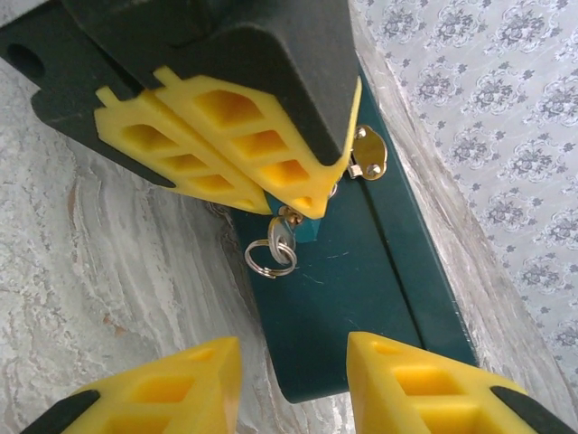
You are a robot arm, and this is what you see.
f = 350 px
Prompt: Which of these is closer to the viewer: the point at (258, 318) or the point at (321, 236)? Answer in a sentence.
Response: The point at (321, 236) is closer.

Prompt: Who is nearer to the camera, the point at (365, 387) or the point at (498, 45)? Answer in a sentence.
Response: The closer one is the point at (365, 387).

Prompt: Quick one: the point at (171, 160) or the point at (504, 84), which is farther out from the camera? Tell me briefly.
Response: the point at (504, 84)

